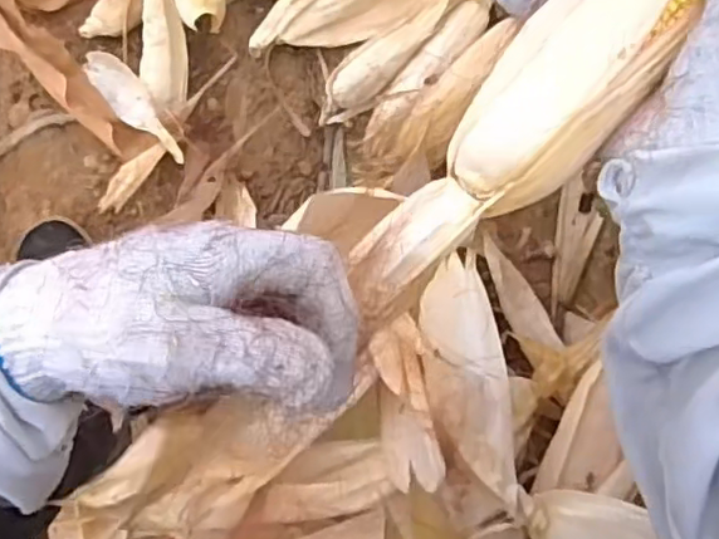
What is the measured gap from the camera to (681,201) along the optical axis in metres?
0.305

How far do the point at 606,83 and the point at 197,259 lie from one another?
0.608ft

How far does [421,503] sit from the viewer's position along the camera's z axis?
2.089 feet

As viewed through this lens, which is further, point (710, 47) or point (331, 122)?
point (331, 122)

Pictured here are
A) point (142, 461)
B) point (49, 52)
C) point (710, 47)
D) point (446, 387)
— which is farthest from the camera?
point (49, 52)

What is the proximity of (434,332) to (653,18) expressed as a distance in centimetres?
41.1

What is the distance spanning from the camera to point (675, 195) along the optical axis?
12.07 inches

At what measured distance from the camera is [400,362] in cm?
70.4

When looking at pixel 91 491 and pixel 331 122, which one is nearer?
pixel 91 491

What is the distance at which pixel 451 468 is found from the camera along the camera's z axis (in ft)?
2.278

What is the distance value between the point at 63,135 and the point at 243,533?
456 millimetres

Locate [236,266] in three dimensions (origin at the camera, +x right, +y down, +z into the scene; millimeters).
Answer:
(-50, -2, 317)

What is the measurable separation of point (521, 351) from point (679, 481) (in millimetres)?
427

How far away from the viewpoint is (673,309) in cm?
32.6

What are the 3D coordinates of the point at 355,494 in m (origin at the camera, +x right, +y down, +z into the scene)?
(-0.004, 0.190, 0.710)

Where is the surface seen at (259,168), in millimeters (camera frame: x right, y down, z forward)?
(-112, -115, 857)

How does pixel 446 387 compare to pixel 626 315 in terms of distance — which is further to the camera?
pixel 446 387

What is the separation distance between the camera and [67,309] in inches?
11.79

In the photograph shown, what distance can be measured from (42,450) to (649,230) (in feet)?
0.853

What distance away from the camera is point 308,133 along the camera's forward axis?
844 mm

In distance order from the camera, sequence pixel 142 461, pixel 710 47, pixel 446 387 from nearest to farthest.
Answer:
pixel 710 47 < pixel 142 461 < pixel 446 387

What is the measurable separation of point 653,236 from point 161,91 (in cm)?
61.5

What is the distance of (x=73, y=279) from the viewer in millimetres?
303
